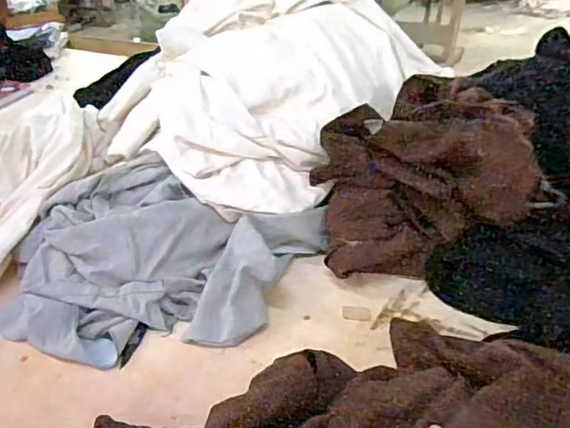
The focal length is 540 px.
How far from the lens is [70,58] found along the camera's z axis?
158.7 centimetres

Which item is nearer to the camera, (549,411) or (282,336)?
(549,411)

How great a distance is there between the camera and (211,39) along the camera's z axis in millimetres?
836

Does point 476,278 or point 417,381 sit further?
point 476,278

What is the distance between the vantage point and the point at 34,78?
1.432 metres

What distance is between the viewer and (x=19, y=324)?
61.8 centimetres

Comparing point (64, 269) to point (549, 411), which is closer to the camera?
point (549, 411)

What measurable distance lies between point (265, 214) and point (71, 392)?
0.339 m

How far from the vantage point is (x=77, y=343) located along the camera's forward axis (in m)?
0.584

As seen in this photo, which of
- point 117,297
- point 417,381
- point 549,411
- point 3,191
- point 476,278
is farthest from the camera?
point 3,191

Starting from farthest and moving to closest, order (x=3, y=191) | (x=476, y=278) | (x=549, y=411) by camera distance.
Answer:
(x=3, y=191) > (x=476, y=278) > (x=549, y=411)

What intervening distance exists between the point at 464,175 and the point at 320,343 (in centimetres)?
28.3

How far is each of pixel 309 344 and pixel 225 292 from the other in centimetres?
11.5

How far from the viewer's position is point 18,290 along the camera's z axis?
2.169 feet

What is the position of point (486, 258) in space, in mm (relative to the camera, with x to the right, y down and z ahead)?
(235, 59, 734)

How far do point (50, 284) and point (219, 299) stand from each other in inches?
9.23

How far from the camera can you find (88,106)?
0.941 m

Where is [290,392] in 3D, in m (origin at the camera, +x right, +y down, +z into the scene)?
(0.003, 0.171, 0.515)

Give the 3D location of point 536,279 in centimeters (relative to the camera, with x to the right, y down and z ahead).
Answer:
(28.1, 8.1, 71.0)

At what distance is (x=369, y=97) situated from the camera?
860 mm

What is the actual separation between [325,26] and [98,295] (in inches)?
20.92

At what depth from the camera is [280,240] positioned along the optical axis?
2.487ft

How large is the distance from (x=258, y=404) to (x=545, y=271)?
395mm
